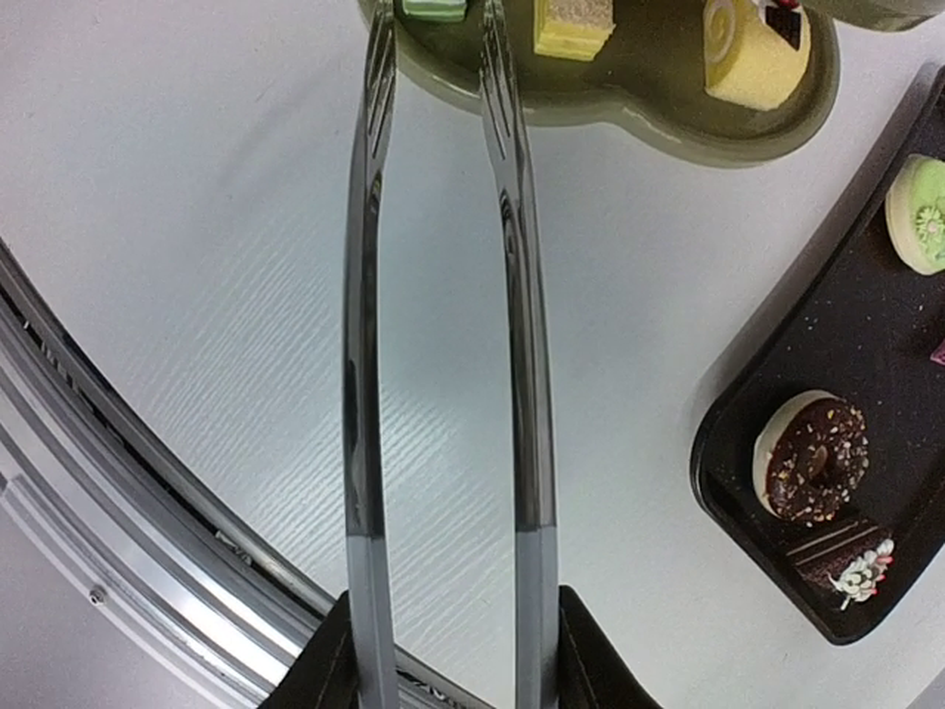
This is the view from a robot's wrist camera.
Left of the end effector or right of it, where's the black rectangular tray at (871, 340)?
right
How much reach is still needed along the approach axis to get level with the small yellow square cake (cm)? Number only.
14.4
how far is the small yellow square cake off the gripper centerline, left or right (cm)?
4.6 to the right
Vertically, in the gripper's view, how far is the small yellow square cake from the jaws' center line (cm)?
13.0 up
Estimate how far from the lens the black rectangular tray is. Measure in cm. Number only.
22.4
